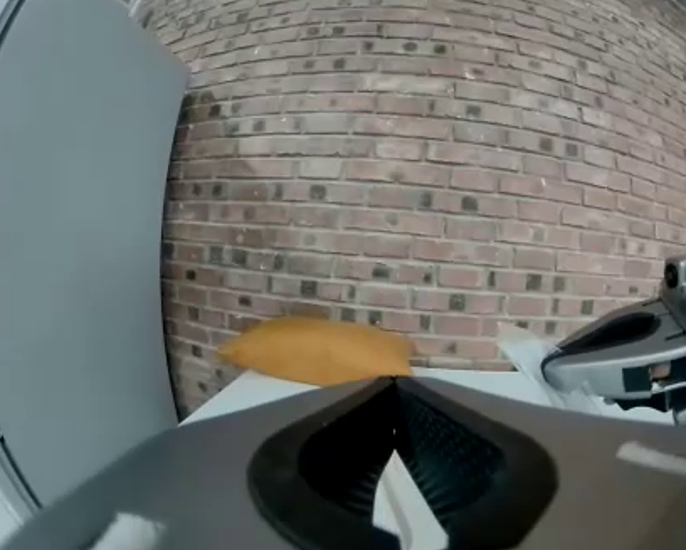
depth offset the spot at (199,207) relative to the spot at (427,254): 123 mm
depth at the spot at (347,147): 572 mm
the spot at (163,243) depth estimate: 730 mm
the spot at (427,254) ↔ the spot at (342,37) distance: 643 mm
